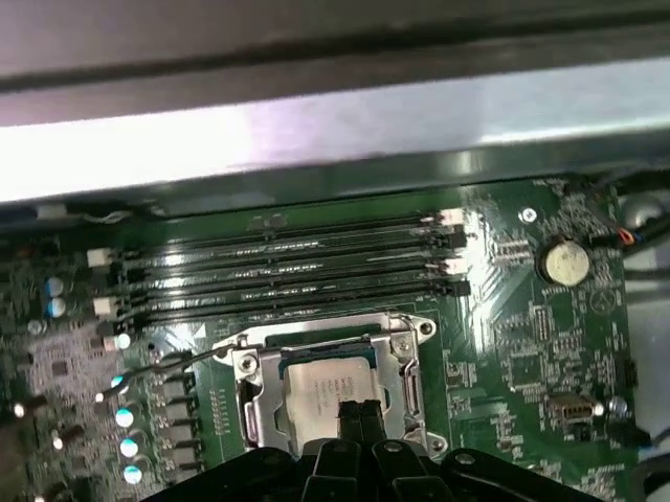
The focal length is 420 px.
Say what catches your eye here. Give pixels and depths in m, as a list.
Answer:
- coin battery (563, 263): 0.187 m
- cpu (319, 383): 0.184 m
- green motherboard (523, 345): 0.195 m

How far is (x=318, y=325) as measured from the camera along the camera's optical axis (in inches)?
7.49

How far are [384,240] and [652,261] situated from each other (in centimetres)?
14.3

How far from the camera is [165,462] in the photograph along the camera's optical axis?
0.634 ft

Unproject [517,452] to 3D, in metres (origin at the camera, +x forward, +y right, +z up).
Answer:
(0.197, 0.088, -0.094)

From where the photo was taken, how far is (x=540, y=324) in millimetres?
194

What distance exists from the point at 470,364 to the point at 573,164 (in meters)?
0.099

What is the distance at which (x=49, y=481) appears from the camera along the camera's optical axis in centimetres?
19.2

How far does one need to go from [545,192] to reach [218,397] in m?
0.180

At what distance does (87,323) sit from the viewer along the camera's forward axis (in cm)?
19.0

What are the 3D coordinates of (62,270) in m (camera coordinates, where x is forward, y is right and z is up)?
(0.188, -0.124, -0.006)

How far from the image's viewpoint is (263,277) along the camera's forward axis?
7.42 inches

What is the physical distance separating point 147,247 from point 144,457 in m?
0.099

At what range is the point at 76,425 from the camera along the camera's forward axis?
7.52 inches

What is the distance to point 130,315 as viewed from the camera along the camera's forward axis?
0.590 ft
